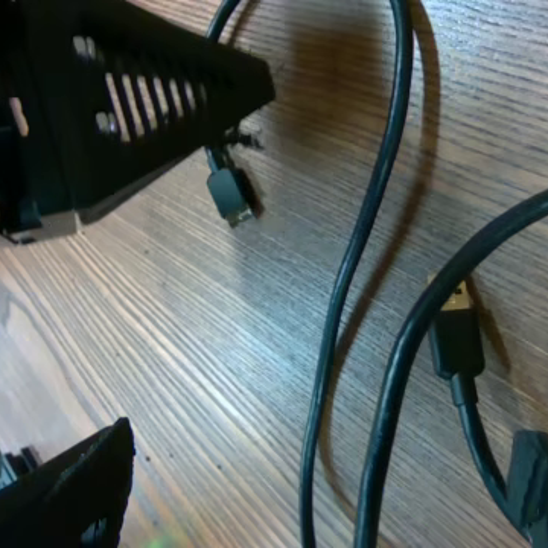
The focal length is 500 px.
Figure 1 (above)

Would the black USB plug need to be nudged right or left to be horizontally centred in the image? left
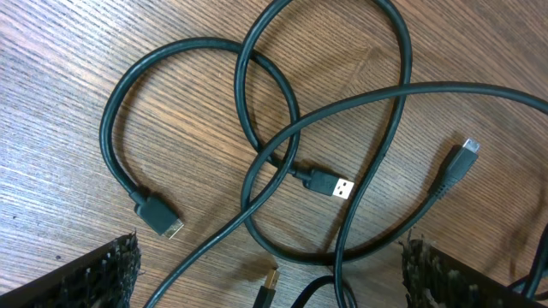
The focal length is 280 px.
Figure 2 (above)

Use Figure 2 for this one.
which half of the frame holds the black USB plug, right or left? left
